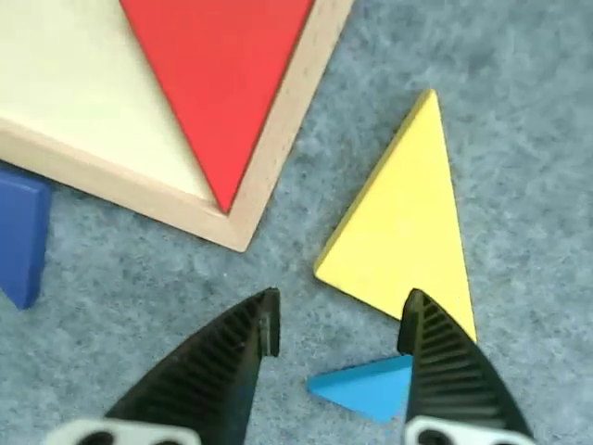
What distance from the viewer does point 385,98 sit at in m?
0.130

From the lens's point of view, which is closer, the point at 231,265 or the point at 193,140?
the point at 193,140

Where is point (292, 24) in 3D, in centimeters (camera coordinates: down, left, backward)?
(-5.4, 0.4, -11.5)

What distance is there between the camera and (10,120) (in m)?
0.127

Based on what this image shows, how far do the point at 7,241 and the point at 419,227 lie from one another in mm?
133

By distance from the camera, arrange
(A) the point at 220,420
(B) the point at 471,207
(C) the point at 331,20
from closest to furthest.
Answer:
(A) the point at 220,420
(C) the point at 331,20
(B) the point at 471,207

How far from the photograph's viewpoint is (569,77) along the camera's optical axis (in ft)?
0.418

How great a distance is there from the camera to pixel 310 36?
11.6 centimetres

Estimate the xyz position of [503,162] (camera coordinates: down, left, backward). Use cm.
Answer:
(-2.0, -6.3, -13.6)

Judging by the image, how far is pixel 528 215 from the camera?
0.142 meters

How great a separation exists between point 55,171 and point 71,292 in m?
0.049

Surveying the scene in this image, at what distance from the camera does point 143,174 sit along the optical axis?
0.438 ft

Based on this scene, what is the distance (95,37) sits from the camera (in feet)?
0.399

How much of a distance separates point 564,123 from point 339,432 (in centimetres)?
14.3

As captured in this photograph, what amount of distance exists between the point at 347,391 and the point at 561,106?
4.78 inches

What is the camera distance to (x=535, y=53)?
4.94 inches

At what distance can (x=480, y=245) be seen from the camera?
145mm

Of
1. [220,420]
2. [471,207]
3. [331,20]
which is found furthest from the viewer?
[471,207]

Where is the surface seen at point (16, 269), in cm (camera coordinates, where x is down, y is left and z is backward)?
(1.5, 9.7, -13.9)

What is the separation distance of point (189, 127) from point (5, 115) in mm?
58

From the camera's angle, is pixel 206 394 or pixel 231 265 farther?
pixel 231 265

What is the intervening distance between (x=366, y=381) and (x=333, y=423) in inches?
1.29

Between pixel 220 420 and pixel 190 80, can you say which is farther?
pixel 190 80
